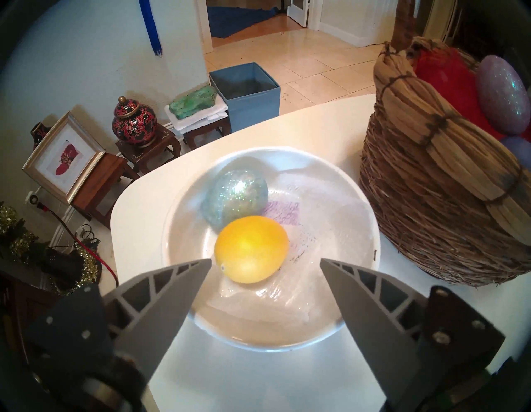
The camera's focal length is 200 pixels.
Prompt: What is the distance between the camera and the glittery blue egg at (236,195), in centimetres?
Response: 14.1

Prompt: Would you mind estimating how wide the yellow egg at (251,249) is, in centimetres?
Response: 4.5

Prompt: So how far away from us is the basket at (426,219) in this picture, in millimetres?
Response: 118

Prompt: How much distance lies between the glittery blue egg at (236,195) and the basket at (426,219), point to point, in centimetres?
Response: 12.6

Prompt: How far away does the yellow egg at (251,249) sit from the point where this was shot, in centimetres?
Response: 11.7

